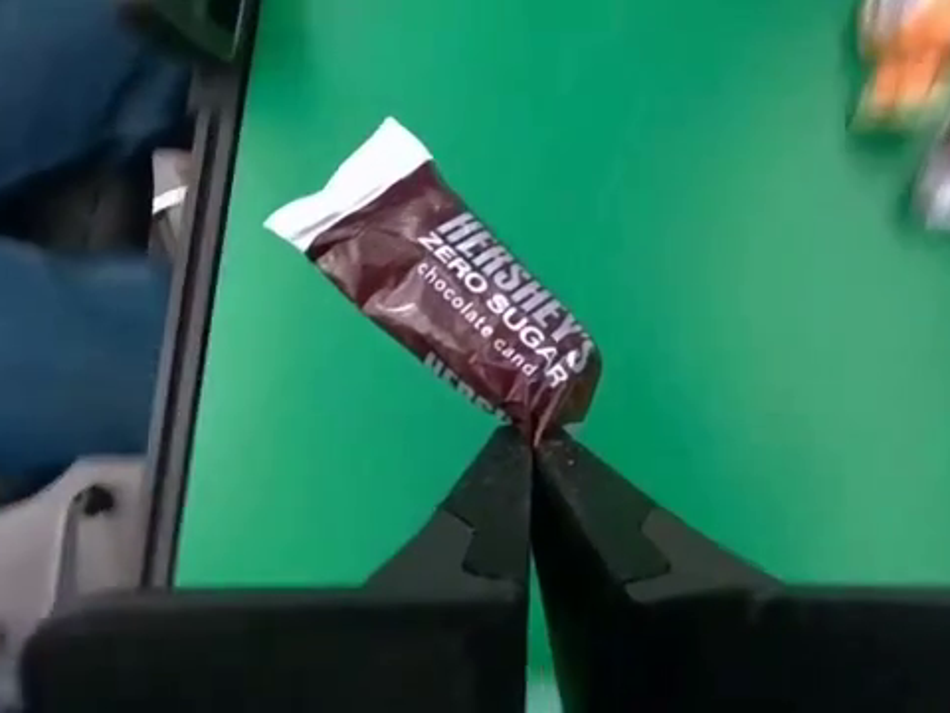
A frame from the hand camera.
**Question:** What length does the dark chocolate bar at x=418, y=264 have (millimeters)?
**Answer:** 57 mm

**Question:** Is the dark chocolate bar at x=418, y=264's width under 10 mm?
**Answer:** Nope

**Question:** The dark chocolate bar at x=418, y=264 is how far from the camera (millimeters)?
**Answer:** 103 mm

